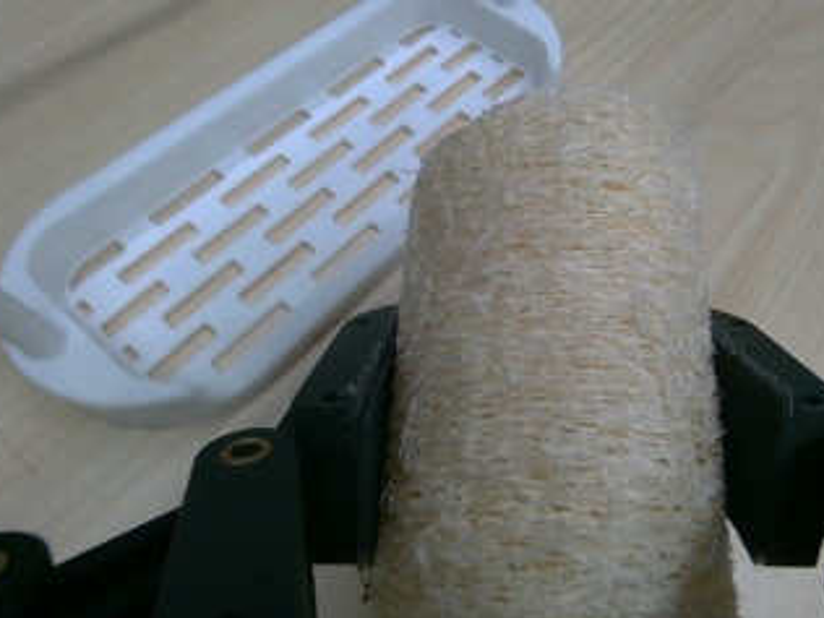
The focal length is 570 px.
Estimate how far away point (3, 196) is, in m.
0.152
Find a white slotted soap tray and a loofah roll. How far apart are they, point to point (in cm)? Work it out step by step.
White slotted soap tray: pixel (194, 259), depth ≈ 14.6 cm
Loofah roll: pixel (551, 520), depth ≈ 5.3 cm
Gap across the image ≈ 8.9 cm
Depth gap = 14.6 − 5.3 = 9.3 cm
Distance = √(gap across the image² + depth gap²) = √(8.9² + 9.3²) = 12.9 cm
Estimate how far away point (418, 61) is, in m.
0.183
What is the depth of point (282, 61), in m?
0.161
